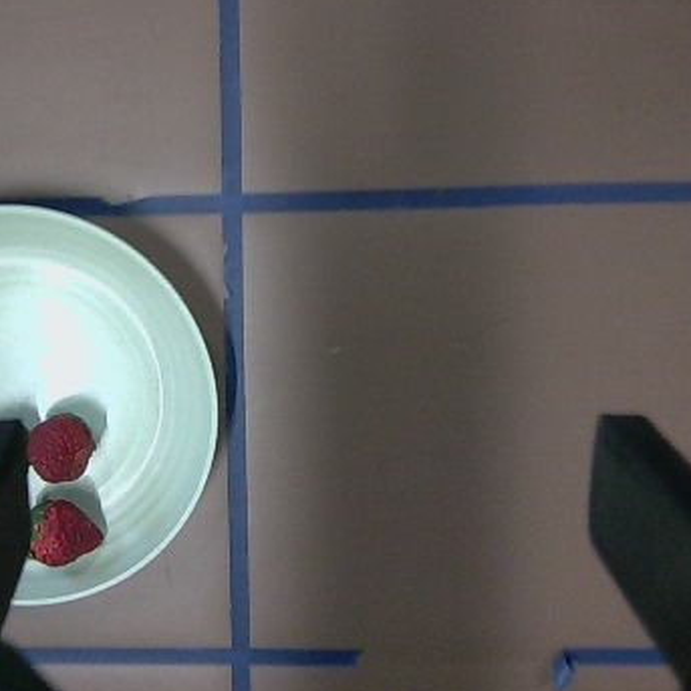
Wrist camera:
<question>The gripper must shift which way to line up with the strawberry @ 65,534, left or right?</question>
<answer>Left</answer>
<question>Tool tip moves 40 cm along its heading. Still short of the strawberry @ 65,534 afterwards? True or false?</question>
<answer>False</answer>
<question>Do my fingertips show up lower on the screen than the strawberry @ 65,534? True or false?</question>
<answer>False</answer>
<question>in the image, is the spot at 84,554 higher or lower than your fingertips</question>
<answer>Lower</answer>
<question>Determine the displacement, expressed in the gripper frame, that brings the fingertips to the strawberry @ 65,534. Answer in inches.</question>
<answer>Left 4.0 in / down 6.8 in / forward 10.2 in</answer>
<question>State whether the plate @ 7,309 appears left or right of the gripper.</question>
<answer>Left</answer>
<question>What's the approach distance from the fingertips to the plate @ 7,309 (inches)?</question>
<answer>Roughly 11.5 in</answer>
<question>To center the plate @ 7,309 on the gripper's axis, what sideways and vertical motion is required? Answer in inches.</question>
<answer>Left 5.2 in / down 2.8 in</answer>
